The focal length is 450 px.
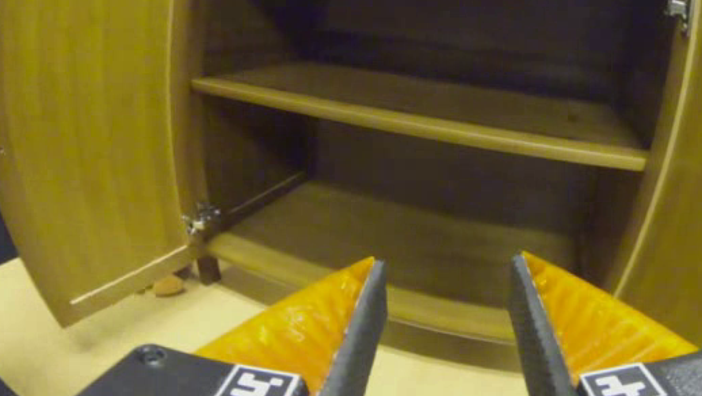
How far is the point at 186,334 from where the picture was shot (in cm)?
60.0

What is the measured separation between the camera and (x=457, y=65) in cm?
61.0

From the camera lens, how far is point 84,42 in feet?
1.129

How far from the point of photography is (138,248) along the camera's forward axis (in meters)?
0.520

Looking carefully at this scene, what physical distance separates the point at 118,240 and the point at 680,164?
588 millimetres

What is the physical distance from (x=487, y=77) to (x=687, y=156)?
0.392m

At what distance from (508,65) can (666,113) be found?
0.326 metres

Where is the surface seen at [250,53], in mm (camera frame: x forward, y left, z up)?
(550, 144, 212)

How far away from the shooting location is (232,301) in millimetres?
685

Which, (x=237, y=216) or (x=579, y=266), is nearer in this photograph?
(x=579, y=266)

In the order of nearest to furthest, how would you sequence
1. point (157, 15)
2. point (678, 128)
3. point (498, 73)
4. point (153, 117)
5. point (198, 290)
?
point (678, 128) → point (157, 15) → point (153, 117) → point (498, 73) → point (198, 290)

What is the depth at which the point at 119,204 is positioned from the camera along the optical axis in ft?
1.532

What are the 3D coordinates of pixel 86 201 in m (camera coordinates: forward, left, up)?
(0.421, 0.295, -0.025)

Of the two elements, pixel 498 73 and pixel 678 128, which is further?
pixel 498 73

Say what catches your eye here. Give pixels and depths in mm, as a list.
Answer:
- shelf (423, 111): 437 mm
- shoe cabinet (451, 2): 569 mm

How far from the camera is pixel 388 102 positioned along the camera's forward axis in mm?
465

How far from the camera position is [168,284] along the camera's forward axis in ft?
2.165

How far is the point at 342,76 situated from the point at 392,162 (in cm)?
26.5
